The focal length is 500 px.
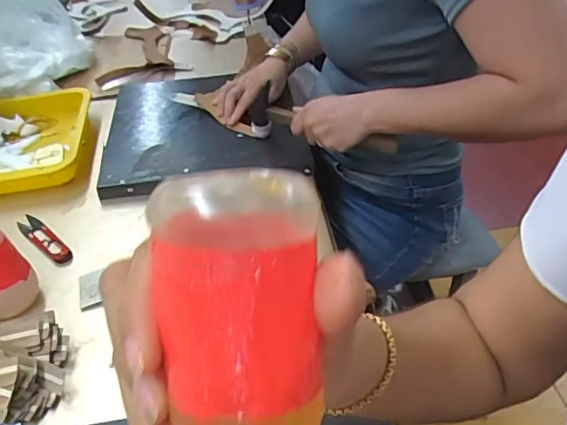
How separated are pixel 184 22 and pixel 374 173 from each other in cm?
66.6

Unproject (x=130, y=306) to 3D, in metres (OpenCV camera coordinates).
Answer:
(-0.046, 0.028, 0.147)

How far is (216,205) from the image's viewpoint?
5.08 inches

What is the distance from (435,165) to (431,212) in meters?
0.076

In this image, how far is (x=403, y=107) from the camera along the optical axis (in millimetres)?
577

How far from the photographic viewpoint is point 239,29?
1.091m

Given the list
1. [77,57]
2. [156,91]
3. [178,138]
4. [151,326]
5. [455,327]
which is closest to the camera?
[151,326]

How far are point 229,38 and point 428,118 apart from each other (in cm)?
65.5

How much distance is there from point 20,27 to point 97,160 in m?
0.399

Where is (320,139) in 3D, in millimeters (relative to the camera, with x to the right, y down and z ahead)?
(48, -93, 636)

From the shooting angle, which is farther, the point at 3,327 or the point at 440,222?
the point at 440,222

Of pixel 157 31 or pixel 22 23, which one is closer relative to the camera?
pixel 22 23

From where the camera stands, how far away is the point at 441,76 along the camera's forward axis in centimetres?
62.4

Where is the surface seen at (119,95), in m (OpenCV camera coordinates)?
(-0.293, -0.209, 0.875)

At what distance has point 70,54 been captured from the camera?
37.03 inches

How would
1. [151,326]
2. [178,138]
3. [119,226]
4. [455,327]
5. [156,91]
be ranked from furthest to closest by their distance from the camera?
[156,91], [178,138], [119,226], [455,327], [151,326]

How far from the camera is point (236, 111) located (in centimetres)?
76.2

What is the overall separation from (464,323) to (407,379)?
0.234 ft

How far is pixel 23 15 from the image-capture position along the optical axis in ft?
3.008

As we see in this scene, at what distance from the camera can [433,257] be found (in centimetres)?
80.6

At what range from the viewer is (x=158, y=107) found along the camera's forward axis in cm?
81.4

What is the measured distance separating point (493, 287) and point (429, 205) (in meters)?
0.436

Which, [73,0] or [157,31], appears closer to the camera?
[157,31]
